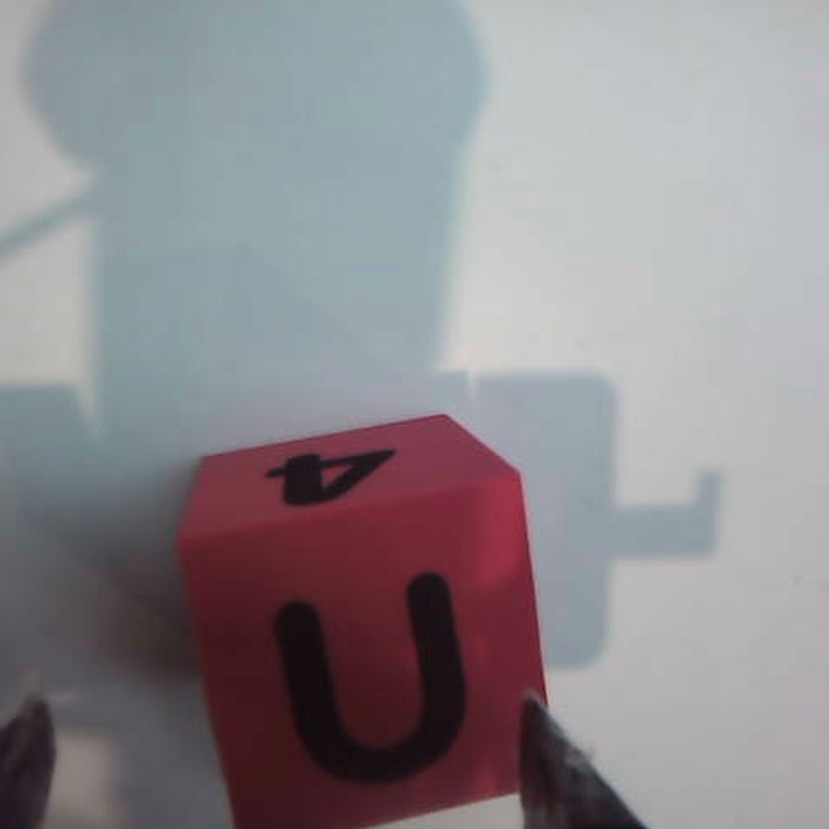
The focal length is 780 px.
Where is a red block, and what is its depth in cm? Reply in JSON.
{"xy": [356, 565], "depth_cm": 11.4}
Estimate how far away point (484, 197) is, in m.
0.16
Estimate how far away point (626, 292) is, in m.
0.16
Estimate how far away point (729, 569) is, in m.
0.17
